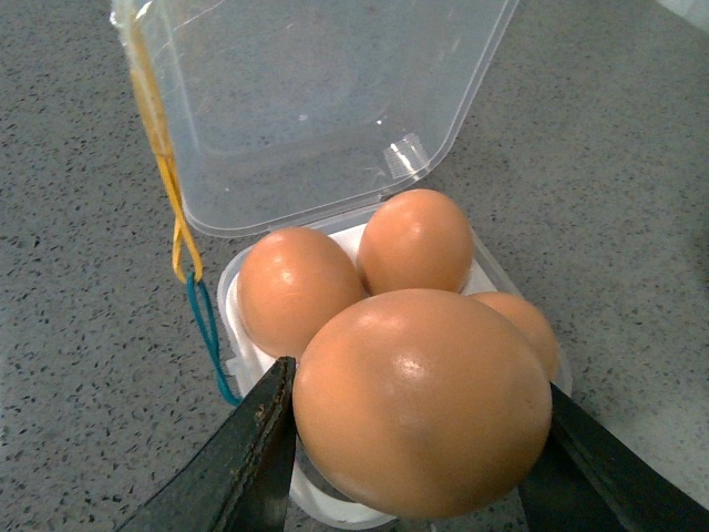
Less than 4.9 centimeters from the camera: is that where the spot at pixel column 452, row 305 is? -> nope
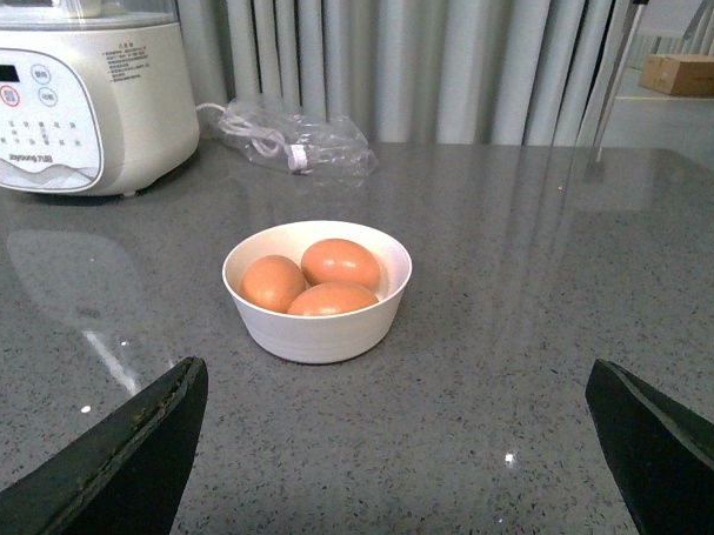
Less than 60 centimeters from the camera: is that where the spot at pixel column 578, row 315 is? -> yep
